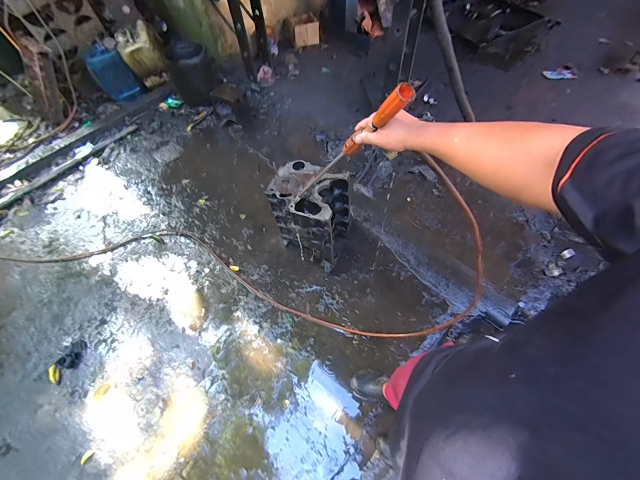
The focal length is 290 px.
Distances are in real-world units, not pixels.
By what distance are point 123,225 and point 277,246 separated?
38.65 inches

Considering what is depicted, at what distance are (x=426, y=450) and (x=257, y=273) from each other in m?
1.334

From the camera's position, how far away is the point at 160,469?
114.3 cm

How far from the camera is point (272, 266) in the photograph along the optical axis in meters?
1.574

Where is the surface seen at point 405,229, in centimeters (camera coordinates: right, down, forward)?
(47.8, -6.0, 163.8)

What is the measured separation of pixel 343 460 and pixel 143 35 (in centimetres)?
298.7

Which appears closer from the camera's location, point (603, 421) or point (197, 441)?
point (603, 421)

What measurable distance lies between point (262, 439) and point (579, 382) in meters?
1.256

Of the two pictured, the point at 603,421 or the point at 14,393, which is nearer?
the point at 603,421

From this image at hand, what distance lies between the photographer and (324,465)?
1.108 metres

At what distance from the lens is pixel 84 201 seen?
1.902 meters

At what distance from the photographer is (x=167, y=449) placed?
1.180m

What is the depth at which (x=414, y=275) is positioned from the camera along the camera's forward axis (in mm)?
1498

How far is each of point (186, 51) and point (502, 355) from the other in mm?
2726

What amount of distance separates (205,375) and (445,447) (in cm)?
128.6

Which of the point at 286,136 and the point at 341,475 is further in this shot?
the point at 286,136

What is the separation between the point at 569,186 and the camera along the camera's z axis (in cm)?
29.4

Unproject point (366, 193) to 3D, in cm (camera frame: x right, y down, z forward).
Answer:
(28.5, -28.7, 179.7)

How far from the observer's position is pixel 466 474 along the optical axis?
0.779 ft

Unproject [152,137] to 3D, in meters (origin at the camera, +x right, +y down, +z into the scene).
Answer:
(-1.253, -0.770, 2.188)

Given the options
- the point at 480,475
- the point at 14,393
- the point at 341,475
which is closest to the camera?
the point at 480,475

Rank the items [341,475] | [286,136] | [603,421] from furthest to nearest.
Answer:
1. [286,136]
2. [341,475]
3. [603,421]

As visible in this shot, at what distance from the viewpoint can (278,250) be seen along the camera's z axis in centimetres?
162.9
